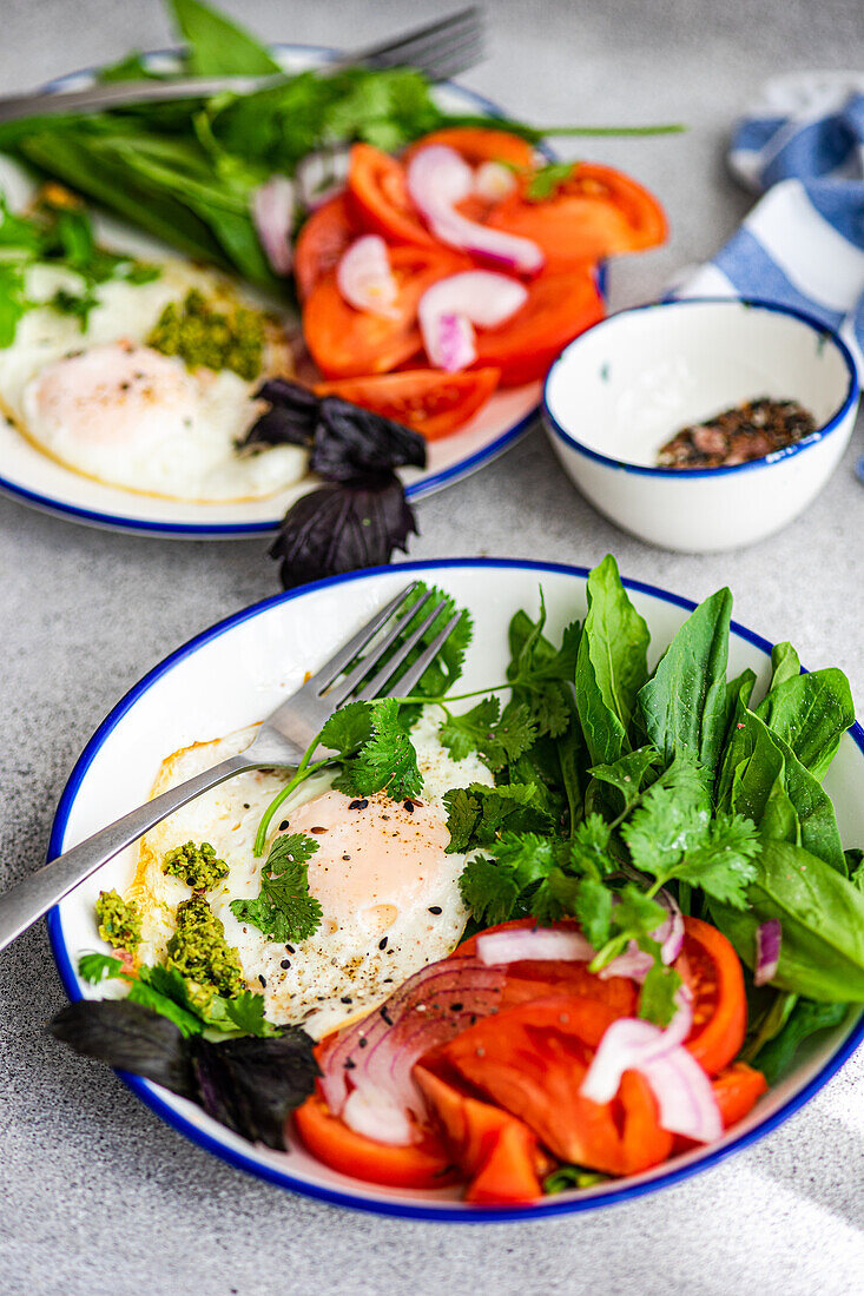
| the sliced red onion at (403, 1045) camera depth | 0.457 m |
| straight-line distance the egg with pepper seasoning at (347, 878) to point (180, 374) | 0.252 m |
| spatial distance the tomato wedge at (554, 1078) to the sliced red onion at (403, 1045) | 0.047 m |
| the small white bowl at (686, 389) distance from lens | 0.665 m |
